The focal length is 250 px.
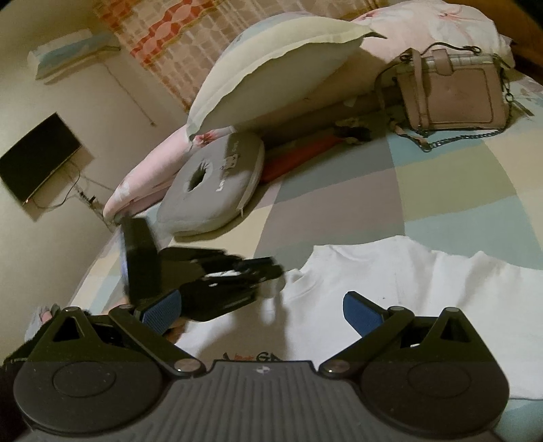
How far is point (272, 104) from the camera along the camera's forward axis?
486mm

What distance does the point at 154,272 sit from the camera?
0.203m

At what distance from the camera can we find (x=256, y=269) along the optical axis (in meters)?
0.303

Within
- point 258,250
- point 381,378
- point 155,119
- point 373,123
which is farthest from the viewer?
point 155,119

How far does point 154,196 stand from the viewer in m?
1.025

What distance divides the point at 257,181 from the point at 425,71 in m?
0.411

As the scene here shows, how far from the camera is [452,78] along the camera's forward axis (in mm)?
266

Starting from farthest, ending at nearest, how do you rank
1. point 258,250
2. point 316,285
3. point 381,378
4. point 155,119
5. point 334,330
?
point 155,119, point 258,250, point 316,285, point 334,330, point 381,378

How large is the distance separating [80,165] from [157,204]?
4.218 ft

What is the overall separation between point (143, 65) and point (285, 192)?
2639 millimetres

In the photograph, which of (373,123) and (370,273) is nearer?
(370,273)

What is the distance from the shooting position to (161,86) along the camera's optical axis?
88.09 inches

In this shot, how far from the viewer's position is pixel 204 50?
72.69 inches

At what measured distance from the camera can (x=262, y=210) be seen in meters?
0.502

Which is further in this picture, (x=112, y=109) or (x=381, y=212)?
(x=112, y=109)

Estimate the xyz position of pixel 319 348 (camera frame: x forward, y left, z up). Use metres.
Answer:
(0.240, -0.059, -0.119)

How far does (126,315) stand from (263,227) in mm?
382

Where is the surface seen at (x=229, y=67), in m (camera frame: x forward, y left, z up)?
(0.408, 0.064, 0.316)

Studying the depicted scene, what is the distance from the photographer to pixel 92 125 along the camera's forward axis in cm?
174.9

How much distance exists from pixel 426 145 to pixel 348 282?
10.92 inches

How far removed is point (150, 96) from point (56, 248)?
187.4 cm

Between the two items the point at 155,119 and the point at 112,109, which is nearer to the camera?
the point at 112,109

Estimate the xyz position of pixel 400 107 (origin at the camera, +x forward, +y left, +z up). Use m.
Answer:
(0.431, -0.293, 0.265)
